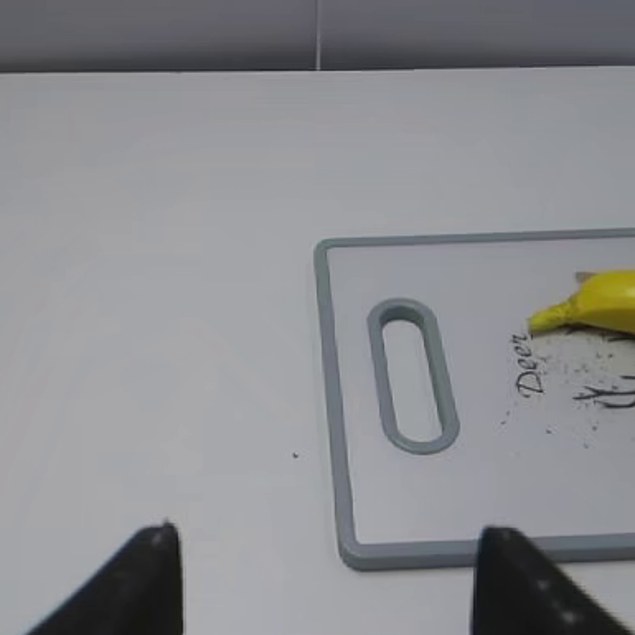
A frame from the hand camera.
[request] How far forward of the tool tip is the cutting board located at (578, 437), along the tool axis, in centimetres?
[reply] 28.5 centimetres.
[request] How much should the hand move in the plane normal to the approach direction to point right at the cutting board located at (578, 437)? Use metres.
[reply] Right 0.135 metres, down 0.108 metres.
